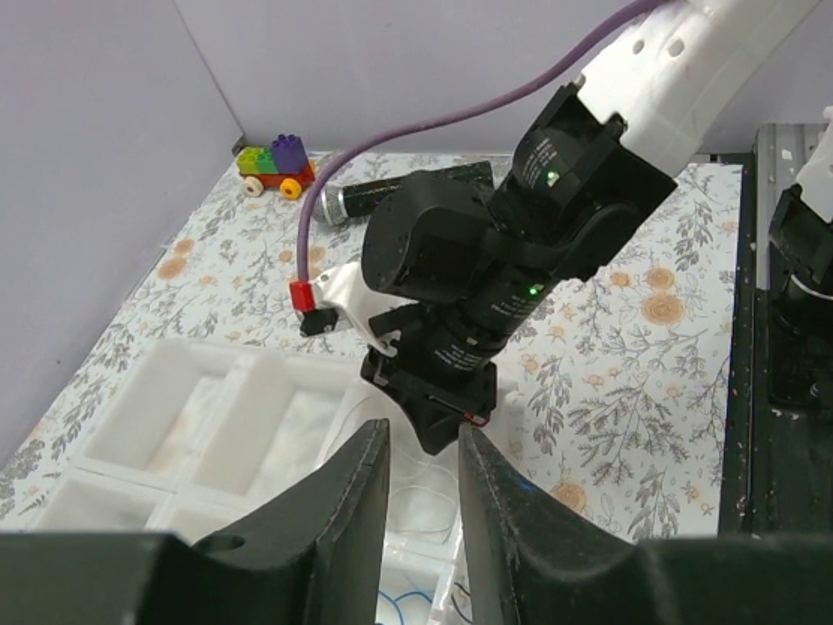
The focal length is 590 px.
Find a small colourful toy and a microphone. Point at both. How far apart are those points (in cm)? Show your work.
Small colourful toy: pixel (279, 165), depth ≈ 78.6 cm
Microphone: pixel (355, 201), depth ≈ 72.2 cm
Offset in the image plane ≈ 12.9 cm
Depth offset = 78.6 − 72.2 = 6.4 cm
Distance = √(offset in the image plane² + depth offset²) = √(12.9² + 6.4²) = 14.4 cm
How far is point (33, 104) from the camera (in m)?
0.631
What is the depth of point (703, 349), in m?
0.543
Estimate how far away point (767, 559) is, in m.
0.033
